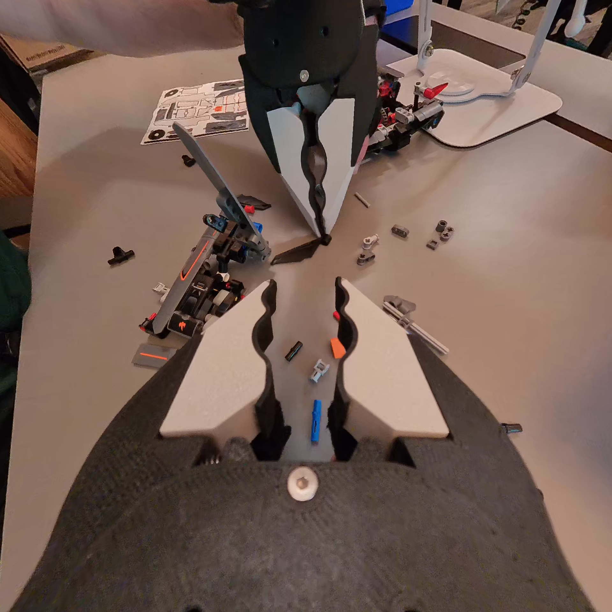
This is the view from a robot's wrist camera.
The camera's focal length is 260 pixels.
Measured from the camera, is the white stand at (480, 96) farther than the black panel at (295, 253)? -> yes
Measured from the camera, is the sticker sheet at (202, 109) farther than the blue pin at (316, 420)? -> yes
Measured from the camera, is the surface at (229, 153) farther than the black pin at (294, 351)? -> yes
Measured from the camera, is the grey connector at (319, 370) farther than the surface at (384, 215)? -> no
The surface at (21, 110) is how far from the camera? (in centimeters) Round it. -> 70 centimeters
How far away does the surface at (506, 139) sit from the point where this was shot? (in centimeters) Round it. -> 29 centimeters
